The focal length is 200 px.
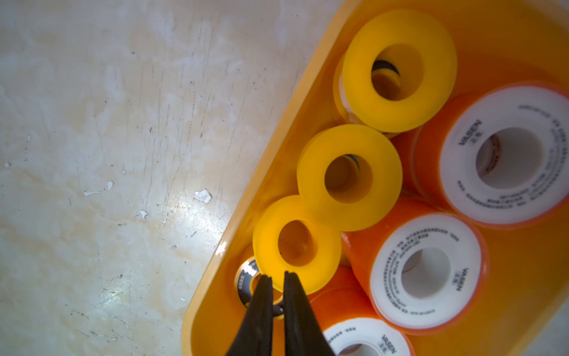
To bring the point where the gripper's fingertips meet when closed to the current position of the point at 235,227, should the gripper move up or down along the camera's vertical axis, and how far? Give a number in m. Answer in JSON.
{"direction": "up", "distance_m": 0.024}

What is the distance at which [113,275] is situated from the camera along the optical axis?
182mm

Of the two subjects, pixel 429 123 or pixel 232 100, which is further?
pixel 232 100

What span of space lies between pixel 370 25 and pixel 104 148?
209 mm

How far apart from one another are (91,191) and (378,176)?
226 mm

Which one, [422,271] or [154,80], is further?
[154,80]

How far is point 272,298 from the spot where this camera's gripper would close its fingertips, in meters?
0.015

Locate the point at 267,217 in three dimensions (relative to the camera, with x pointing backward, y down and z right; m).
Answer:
(-0.131, 0.027, -0.007)

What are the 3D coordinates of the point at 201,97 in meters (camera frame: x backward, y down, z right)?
(-0.157, -0.055, -0.060)

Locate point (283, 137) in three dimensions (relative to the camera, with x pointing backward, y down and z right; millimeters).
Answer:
(-97, -16, 3)

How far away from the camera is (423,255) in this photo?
0.416ft

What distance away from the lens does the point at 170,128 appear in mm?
161

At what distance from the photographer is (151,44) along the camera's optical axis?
0.152 meters

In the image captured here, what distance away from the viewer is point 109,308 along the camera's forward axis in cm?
18.7

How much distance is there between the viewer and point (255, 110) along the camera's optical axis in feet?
0.518

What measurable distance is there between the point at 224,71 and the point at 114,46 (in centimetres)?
8.7

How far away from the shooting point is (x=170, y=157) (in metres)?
0.165

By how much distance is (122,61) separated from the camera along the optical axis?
0.155m

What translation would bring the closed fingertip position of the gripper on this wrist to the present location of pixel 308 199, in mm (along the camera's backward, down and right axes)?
(-27, -35, 18)

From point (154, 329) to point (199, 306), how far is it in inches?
4.92

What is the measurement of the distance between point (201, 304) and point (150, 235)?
0.306 ft

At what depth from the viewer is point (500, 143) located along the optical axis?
11.5 cm

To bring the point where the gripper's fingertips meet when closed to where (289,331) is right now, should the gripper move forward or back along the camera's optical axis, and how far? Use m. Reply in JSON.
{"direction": "back", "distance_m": 0.030}

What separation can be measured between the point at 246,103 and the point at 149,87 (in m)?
0.077

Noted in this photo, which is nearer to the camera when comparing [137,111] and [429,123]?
[429,123]
